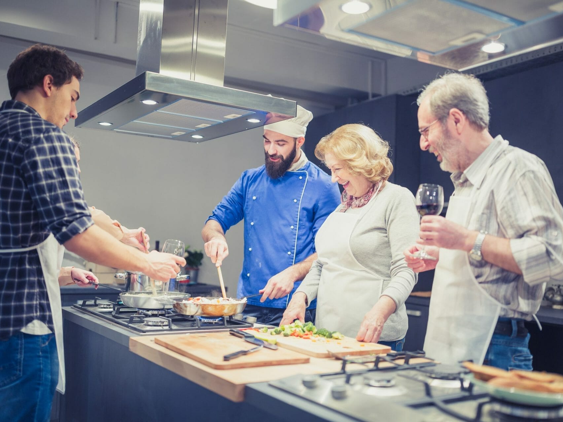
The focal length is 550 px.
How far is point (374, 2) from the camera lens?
1374 mm

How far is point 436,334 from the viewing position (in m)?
1.50

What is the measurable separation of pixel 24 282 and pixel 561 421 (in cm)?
124

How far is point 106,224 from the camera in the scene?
2374mm

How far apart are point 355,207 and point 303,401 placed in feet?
3.77

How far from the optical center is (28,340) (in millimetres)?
1393

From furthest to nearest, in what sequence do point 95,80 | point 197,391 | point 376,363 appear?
1. point 95,80
2. point 197,391
3. point 376,363

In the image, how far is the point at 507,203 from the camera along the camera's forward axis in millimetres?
1334

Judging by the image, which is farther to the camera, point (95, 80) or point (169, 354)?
point (95, 80)

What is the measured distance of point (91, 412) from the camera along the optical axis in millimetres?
2161

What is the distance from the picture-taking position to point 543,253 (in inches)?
48.8

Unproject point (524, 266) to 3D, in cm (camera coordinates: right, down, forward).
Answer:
(56, 13, 125)

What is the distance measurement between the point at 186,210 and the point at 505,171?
3643mm

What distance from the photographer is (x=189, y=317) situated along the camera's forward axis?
1.99 m

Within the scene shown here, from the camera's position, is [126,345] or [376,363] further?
[126,345]

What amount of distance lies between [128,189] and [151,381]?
296 centimetres

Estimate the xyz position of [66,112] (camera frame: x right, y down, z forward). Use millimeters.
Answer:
(-625, -287, 1599)

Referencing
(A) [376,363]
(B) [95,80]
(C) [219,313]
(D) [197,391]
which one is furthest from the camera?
(B) [95,80]

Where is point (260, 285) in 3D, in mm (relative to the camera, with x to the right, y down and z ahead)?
(-97, 337, 2486)

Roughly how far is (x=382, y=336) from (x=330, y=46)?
359cm

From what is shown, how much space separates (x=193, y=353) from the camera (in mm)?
1351

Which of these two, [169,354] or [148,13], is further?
[148,13]

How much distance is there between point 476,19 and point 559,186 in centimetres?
221
